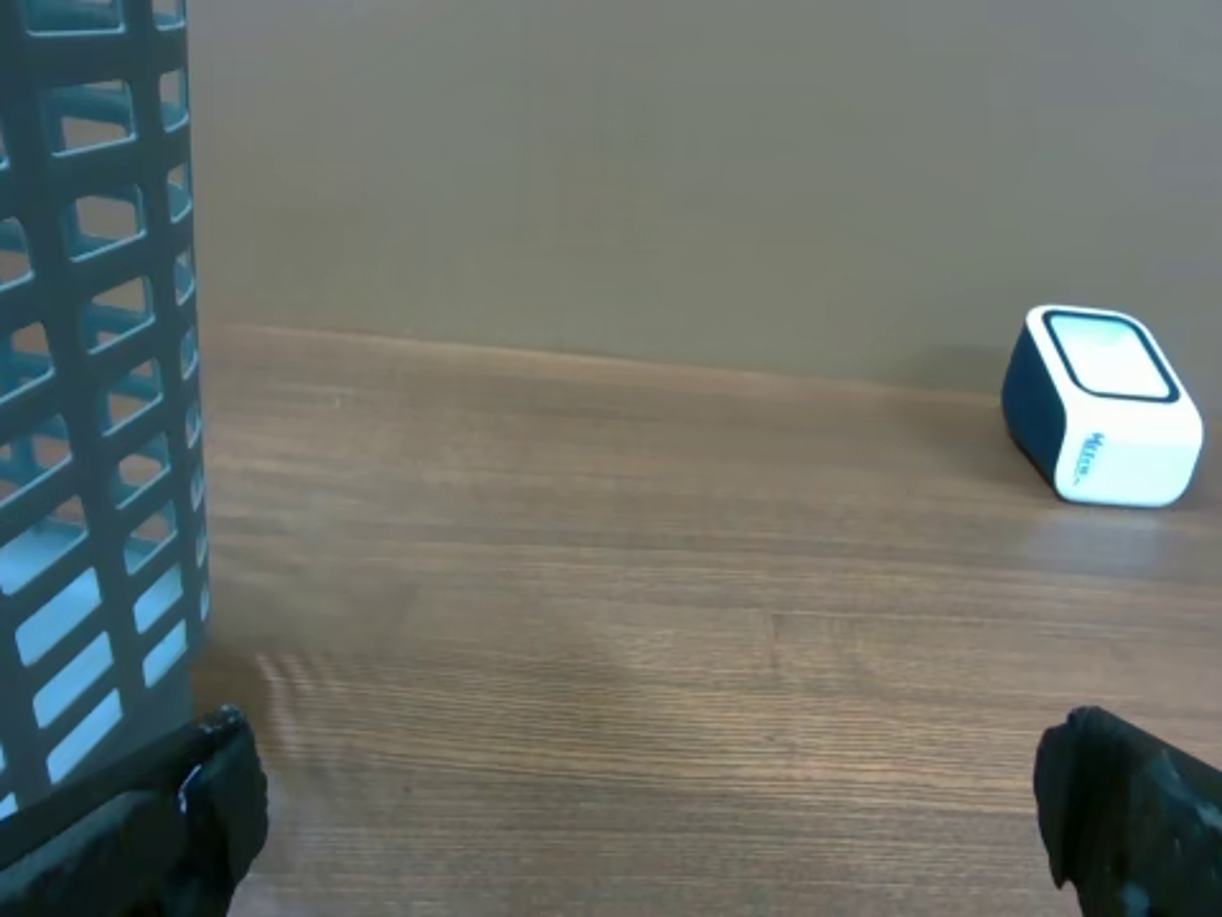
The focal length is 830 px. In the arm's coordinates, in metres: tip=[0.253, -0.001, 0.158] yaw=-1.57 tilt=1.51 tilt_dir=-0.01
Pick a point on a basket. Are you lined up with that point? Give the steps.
Basket: at (26, 419)
Spot straight below the gripper: below the picture
Gap right in the picture: about -0.134 m
Gap up in the picture: about 0.089 m
Picture right, in the arm's axes = (cos(yaw), sin(yaw)) = (cos(-1.57), sin(-1.57)) = (0.001, -1.000)
Picture up, in the arm's axes = (-sin(yaw), cos(yaw)) = (1.000, 0.001)
Move = gap right * picture right + gap up * picture up = -0.134 * (0.001, -1.000) + 0.089 * (1.000, 0.001) = (0.089, 0.134) m
New position = tip + move = (0.253, -0.001) + (0.089, 0.134) = (0.342, 0.133) m
Length of the move = sqrt(0.089^2 + 0.134^2) = 0.161 m
Lined up (within 0.02 m)? 0.161 >= 0.02, so no
